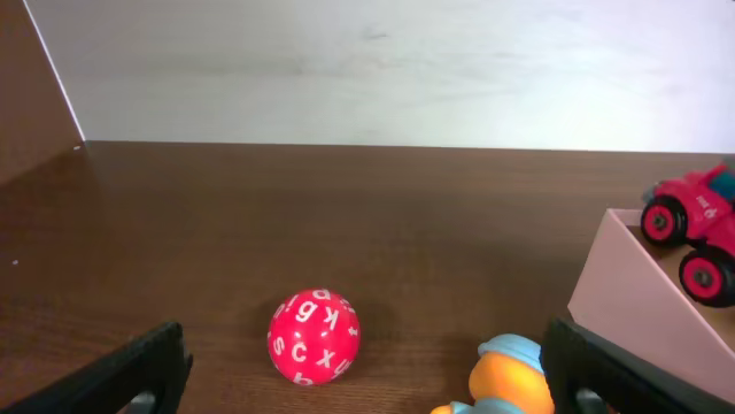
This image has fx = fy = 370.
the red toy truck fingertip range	0.235 m
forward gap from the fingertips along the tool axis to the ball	0.111 m
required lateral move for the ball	left
